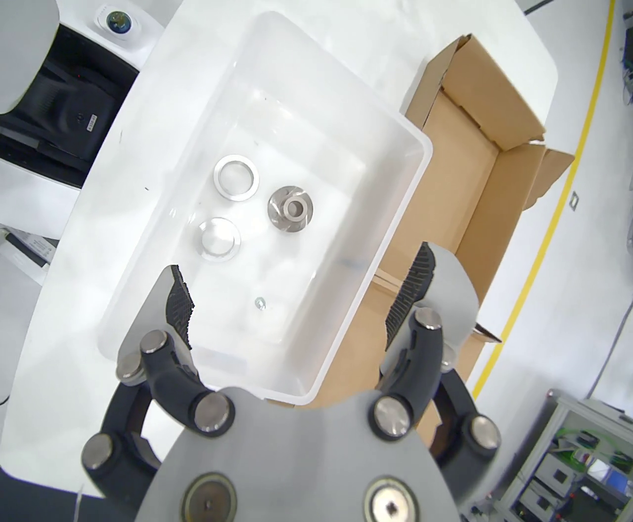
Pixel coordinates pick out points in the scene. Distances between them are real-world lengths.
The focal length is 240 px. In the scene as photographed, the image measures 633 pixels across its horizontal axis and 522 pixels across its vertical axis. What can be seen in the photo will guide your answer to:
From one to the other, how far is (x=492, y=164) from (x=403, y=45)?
24.8 cm

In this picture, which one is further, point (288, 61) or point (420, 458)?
point (288, 61)

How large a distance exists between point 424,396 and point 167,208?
197mm

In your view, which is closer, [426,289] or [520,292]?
[426,289]

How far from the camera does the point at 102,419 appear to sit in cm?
26.0

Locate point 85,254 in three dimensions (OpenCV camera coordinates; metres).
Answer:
(-0.222, 0.003, 0.235)

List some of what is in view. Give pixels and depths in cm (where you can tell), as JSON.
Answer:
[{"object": "bench", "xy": [63, 266], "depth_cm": 23.0}, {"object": "round cap", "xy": [219, 238], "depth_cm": 27.4}, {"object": "clear bin", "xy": [395, 197]}, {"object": "flanged hub", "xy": [290, 207], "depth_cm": 28.2}, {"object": "ring", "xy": [237, 177]}]

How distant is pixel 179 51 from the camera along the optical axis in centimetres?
23.5

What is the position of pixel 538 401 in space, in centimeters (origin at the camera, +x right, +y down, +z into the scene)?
(210.6, 134.6, 192.1)

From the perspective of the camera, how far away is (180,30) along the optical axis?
9.11 inches

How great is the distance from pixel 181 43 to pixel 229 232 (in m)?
0.202

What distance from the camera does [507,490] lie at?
78.70 inches

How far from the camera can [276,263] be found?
0.300 meters

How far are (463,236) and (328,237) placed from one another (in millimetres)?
255

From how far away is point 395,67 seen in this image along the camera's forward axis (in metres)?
0.312

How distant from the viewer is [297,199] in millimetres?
276

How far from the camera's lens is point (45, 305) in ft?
0.751

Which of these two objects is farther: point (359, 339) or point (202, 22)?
point (359, 339)
